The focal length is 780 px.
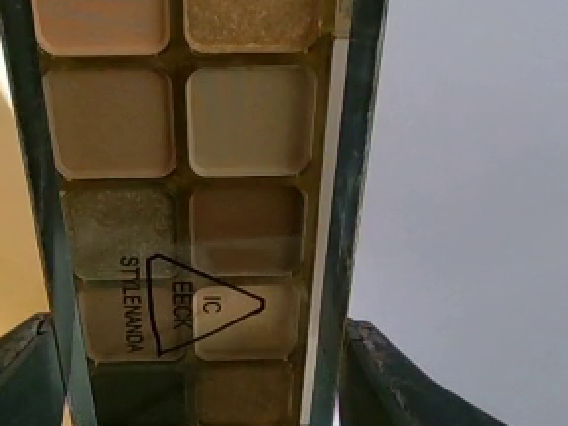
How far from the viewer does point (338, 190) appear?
0.120 metres

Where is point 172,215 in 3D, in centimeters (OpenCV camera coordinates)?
(-1.8, 0.1, 12.1)

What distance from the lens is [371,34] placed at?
10.7 cm

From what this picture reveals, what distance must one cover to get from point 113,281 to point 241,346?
0.026m

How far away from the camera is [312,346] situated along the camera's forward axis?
138 mm

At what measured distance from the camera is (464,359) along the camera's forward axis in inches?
21.92

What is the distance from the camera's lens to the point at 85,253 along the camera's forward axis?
0.405 ft

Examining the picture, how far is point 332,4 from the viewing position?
0.342ft

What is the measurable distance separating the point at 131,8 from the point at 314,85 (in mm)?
27

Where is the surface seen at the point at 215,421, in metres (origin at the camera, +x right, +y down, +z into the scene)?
(-0.013, 0.040, 0.146)

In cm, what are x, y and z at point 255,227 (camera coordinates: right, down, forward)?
(-0.5, 0.2, 12.3)

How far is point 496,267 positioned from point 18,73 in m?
0.424

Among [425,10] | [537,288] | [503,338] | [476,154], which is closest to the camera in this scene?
[425,10]

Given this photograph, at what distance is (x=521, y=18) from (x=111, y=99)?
312 millimetres

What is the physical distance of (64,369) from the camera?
136 millimetres

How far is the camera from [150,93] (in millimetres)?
110

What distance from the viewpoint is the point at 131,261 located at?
0.125 metres

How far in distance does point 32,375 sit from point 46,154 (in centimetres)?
3.5

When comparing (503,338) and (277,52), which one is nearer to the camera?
(277,52)

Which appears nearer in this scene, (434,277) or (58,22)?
(58,22)

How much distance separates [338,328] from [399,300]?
40.6cm

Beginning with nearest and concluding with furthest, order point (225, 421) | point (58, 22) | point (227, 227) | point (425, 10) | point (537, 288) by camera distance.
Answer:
1. point (58, 22)
2. point (227, 227)
3. point (225, 421)
4. point (425, 10)
5. point (537, 288)

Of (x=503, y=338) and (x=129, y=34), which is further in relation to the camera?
(x=503, y=338)
